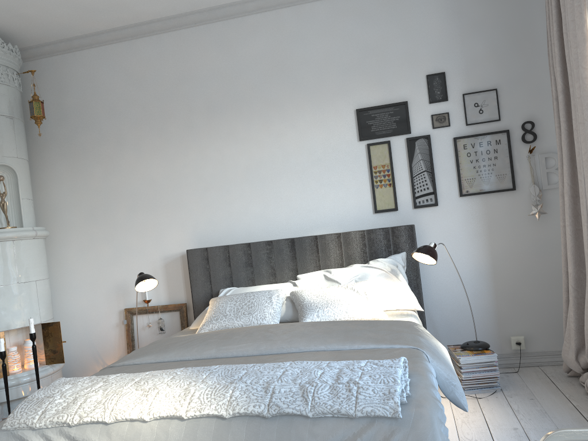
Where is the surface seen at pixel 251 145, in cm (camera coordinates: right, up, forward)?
(-32, 64, 386)

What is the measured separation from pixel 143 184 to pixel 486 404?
290cm

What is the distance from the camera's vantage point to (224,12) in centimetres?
380

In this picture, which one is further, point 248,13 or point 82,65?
point 82,65

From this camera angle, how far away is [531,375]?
3267 mm

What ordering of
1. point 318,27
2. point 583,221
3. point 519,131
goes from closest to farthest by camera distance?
point 583,221, point 519,131, point 318,27

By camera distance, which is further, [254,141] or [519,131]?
[254,141]

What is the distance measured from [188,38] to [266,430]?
3235 millimetres

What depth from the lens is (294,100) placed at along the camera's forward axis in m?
3.78

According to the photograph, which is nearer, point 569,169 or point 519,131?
point 569,169

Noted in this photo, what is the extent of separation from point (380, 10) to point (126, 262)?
2729 millimetres

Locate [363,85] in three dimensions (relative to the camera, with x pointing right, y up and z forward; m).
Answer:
(0.50, 1.04, 3.67)

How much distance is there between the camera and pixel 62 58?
164 inches

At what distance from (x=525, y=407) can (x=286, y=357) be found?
4.78 ft

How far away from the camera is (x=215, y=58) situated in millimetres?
3901

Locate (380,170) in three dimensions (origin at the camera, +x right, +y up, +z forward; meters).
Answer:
(0.62, 0.43, 3.65)

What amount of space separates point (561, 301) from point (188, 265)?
263 centimetres

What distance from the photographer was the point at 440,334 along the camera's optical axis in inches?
142

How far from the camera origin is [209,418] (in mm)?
1676

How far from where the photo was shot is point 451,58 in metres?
3.54

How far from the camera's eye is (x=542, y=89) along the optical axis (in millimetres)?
3428

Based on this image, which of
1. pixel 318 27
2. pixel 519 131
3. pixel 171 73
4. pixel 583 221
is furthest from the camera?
pixel 171 73

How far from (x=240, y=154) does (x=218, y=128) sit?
0.27m
